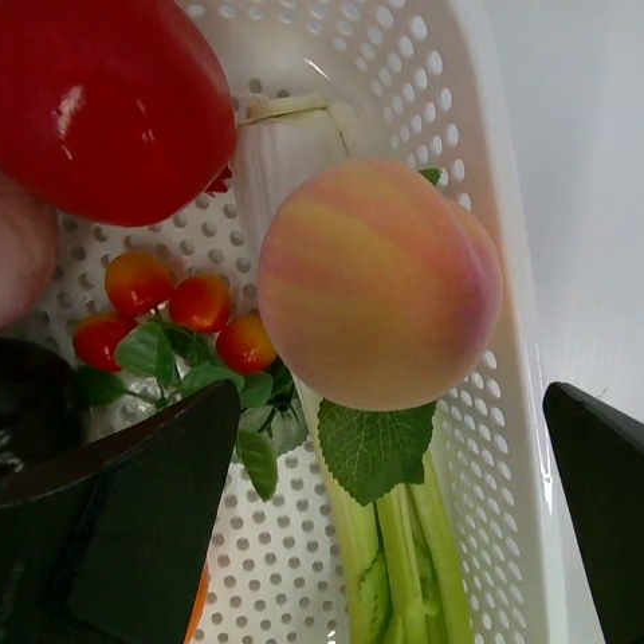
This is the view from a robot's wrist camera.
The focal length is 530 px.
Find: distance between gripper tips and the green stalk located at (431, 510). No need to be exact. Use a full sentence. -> The gap from the gripper tips to the green stalk located at (431, 510) is around 12cm.
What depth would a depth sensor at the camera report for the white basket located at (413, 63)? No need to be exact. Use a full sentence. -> In camera coordinates, the white basket has a depth of 18cm.
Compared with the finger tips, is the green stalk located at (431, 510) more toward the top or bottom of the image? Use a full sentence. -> The green stalk located at (431, 510) is nearer the bottom of the image than the finger tips.
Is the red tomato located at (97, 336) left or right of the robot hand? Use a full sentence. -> The side of the gripper that the red tomato located at (97, 336) is on is the left.
